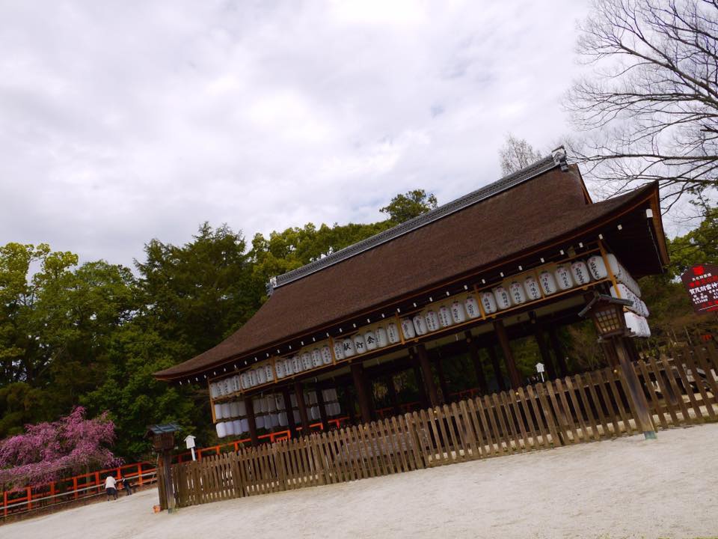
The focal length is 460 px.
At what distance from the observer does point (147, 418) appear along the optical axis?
2530cm

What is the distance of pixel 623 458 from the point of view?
625 cm

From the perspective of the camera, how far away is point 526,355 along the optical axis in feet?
96.4

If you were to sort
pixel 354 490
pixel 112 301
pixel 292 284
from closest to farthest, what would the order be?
pixel 354 490 < pixel 292 284 < pixel 112 301

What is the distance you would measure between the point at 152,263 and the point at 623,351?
113ft

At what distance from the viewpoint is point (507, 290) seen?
9953mm

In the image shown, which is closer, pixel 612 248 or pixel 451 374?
pixel 612 248

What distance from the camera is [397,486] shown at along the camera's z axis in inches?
312

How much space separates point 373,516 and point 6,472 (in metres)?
21.6

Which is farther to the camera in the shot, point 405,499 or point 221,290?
point 221,290

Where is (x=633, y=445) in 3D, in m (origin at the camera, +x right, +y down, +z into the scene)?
(4.12, 2.63, 6.89)

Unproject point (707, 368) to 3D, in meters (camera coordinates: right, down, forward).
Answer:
(5.34, 1.52, 7.04)

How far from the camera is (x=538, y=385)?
8523mm

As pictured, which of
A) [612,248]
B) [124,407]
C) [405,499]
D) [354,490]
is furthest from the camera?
[124,407]

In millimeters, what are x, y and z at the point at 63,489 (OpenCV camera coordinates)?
(-14232, 10625, 22188)

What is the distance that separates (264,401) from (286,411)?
839 mm

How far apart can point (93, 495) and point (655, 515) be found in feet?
76.1

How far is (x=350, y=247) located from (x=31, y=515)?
58.2 feet

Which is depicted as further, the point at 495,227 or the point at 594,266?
the point at 495,227

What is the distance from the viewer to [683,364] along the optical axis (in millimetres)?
7738

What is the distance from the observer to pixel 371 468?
9.63m

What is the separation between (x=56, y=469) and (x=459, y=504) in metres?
22.1

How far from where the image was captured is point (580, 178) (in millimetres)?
12734
